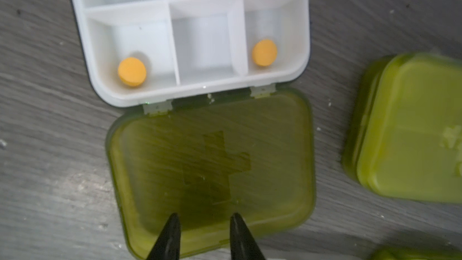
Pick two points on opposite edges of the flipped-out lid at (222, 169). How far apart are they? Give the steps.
Real size ≈ 10.8 cm
Edges: (115, 190), (313, 153)
Apparent size = √((313 − 115)² + (190 − 153)²) = 201 px
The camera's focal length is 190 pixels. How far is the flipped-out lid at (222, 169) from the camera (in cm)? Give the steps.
Depth = focal length × real size ÷ apparent size = 190 × 10.8 ÷ 201 = 10.2 cm
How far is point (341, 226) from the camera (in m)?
0.12
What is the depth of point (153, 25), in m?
0.08
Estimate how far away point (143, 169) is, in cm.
9.4
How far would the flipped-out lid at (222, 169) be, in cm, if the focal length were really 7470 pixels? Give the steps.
Depth = focal length × real size ÷ apparent size = 7470 × 10.8 ÷ 201 = 401.4 cm
